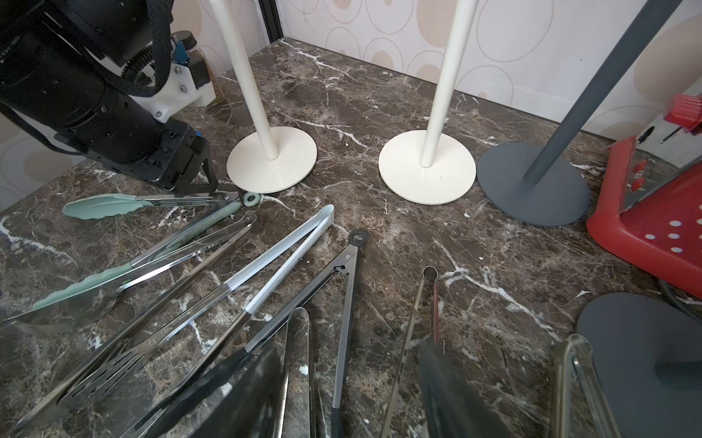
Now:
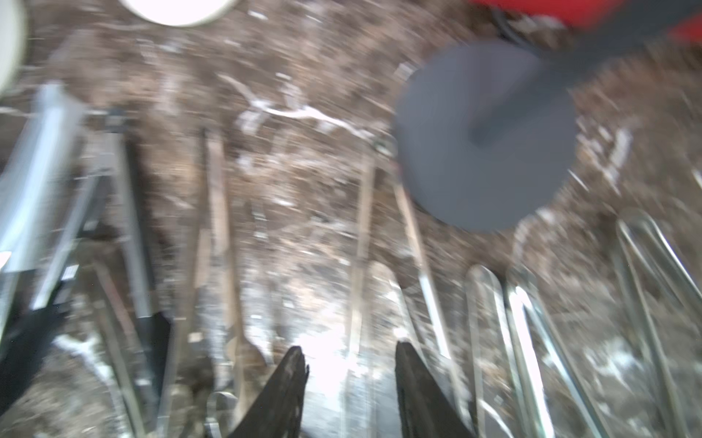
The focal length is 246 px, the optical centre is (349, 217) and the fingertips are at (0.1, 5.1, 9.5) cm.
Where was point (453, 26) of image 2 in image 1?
[618, 275]
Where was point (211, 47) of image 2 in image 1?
[431, 221]
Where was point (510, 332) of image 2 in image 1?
out of view
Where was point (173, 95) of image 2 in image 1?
[395, 237]
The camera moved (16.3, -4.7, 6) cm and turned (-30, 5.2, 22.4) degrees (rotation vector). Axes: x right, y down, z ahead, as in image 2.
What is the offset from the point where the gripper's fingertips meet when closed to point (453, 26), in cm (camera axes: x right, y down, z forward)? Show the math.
Same point in image 1: (618, 275)
Lens distortion: small
Without the rotation = (618, 275) rotated by (30, -5.2, -22.4) degrees = (579, 38)
Disparity in x = 579 - 453 = 126 px
Pixels from centre = 579 - 349 = 230 px
Depth = (focal length · move right - pixels from centre · move ahead) / disparity = (246 · 16.3 - 230 · 6) / 126 = (4009.8 - 1380) / 126 = 2629.8 / 126 = 20.9 cm
Right of the camera ≈ 8.8 cm
Down from the camera ≈ -15.2 cm
From the fingertips = (right, down, depth) - fingertips = (8.8, -15.2, 20.9) - (0.1, 5.1, 9.5) = (8.7, -20.3, 11.4) cm
Between the fingers? no
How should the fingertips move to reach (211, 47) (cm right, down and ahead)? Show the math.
Same point in image 1: (431, 221)
Lens distortion: small
Without the rotation = (431, 221) rotated by (30, -5.2, -22.4) degrees = (386, 51)
Disparity in x = 386 - 211 = 175 px
Pixels from centre = 386 - 349 = 37 px
Depth = (focal length · move right - pixels from centre · move ahead) / disparity = (246 · 16.3 - 37 · 6) / 175 = (4009.8 - 222) / 175 = 3787.8 / 175 = 21.6 cm
Right of the camera ≈ -12.1 cm
Down from the camera ≈ -13.9 cm
From the fingertips = (right, down, depth) - fingertips = (-12.1, -13.9, 21.6) - (0.1, 5.1, 9.5) = (-12.2, -19.0, 12.1) cm
Between the fingers? no
